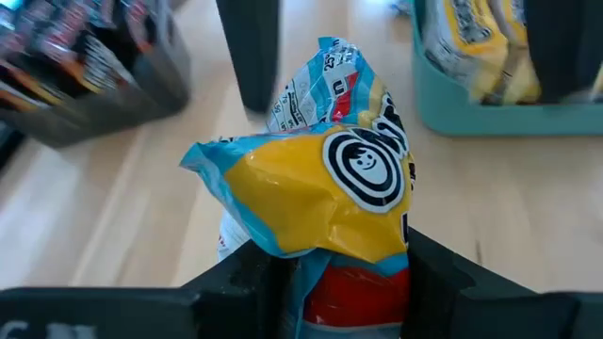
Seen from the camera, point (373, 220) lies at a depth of 7 centimetres.
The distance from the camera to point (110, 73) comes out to 30 centimetres.
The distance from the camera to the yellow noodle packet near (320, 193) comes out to 7 centimetres.
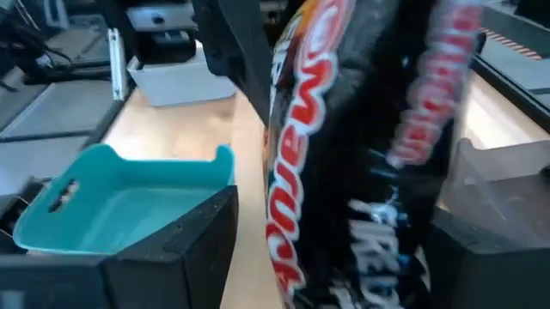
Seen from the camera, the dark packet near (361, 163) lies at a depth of 7 centimetres.
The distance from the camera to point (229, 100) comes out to 55 centimetres.
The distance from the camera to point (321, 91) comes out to 7 centimetres.
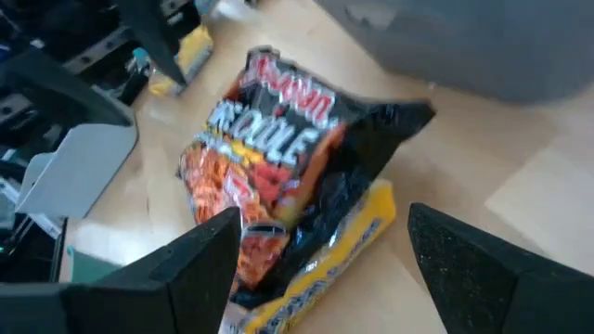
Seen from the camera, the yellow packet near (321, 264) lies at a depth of 15 centimetres.
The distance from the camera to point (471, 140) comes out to 15 centimetres.
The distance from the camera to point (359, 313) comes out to 16 centimetres.
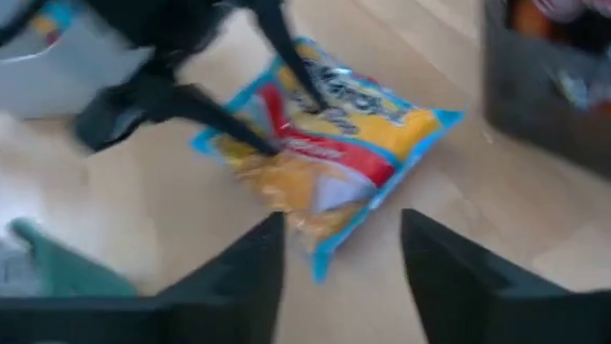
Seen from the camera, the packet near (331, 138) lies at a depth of 22 centimetres.
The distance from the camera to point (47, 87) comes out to 32 centimetres.
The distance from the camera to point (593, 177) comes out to 18 centimetres.
